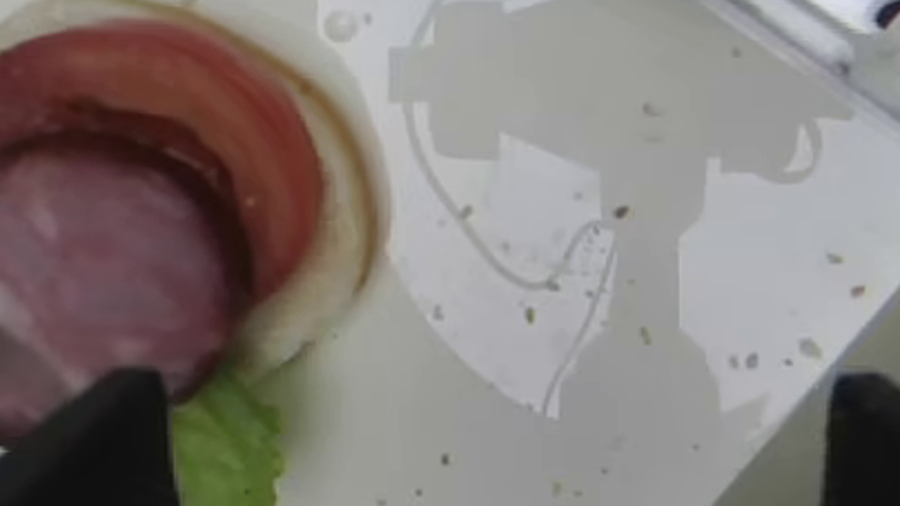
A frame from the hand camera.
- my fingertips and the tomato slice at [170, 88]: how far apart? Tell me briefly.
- That's about 100 millimeters.
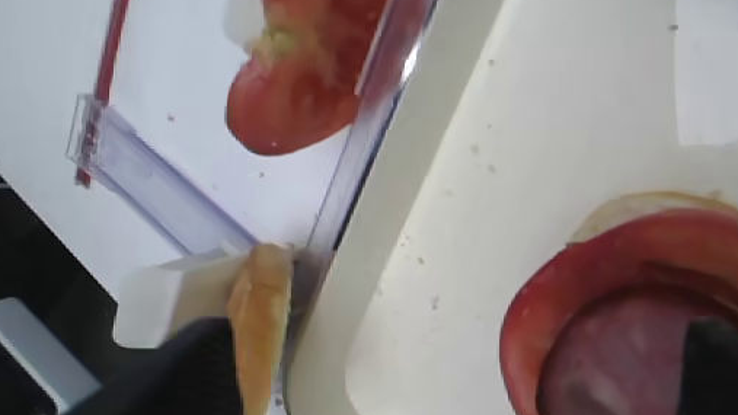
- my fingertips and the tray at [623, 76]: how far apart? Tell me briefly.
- That's about 127 millimeters.
